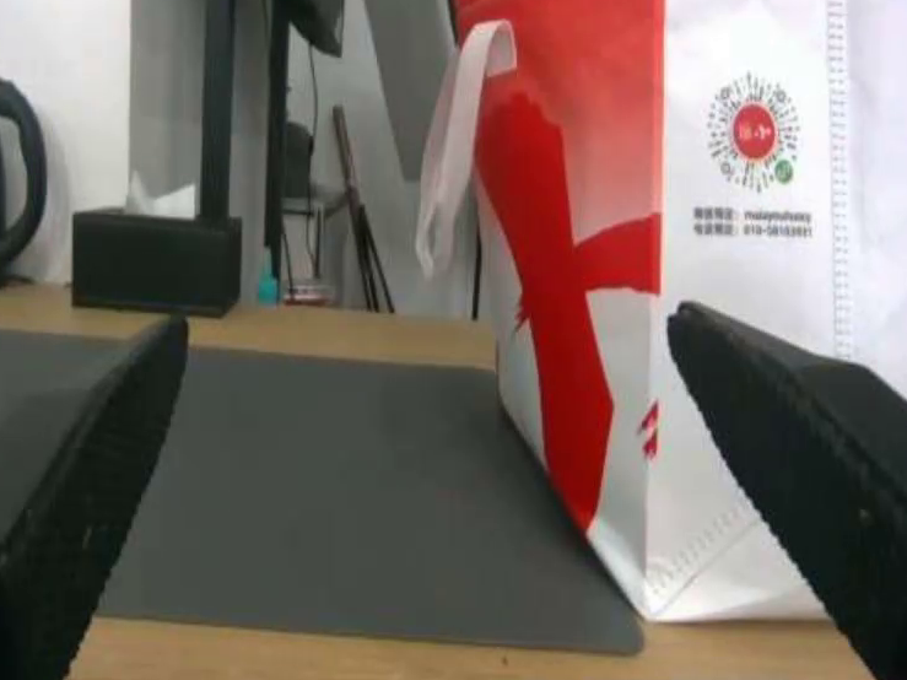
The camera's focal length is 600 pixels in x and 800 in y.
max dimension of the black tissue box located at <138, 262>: 21.6 cm
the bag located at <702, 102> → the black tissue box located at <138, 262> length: 69.1 cm
